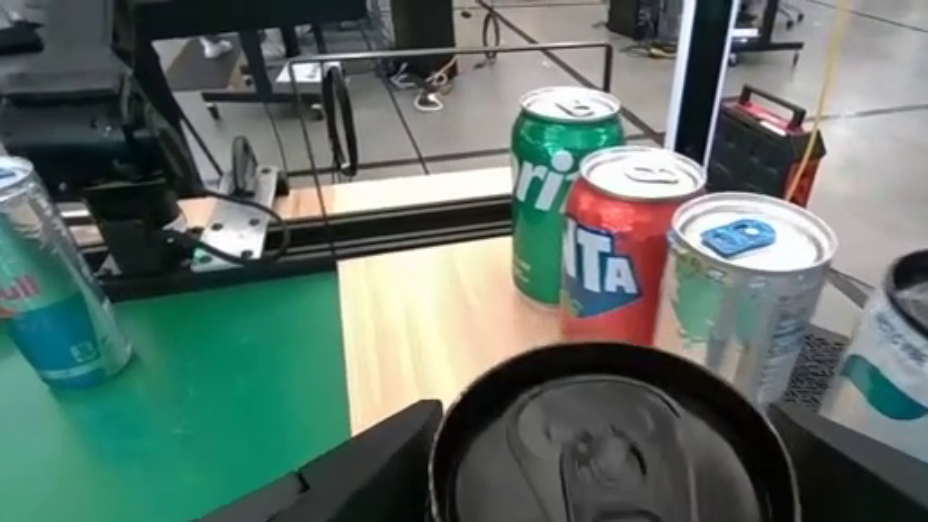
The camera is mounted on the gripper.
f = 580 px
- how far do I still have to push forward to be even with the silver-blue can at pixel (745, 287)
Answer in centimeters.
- 7.6 centimeters
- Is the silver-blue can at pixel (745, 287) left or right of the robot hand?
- right
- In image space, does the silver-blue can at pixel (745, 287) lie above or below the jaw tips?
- above
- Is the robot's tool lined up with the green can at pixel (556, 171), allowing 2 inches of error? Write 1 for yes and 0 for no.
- 1
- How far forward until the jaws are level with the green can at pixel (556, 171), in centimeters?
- 22.2 centimeters
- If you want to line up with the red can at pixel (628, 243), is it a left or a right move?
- right
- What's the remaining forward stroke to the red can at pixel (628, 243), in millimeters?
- 141 millimeters
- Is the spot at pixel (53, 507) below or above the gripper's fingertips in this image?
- below
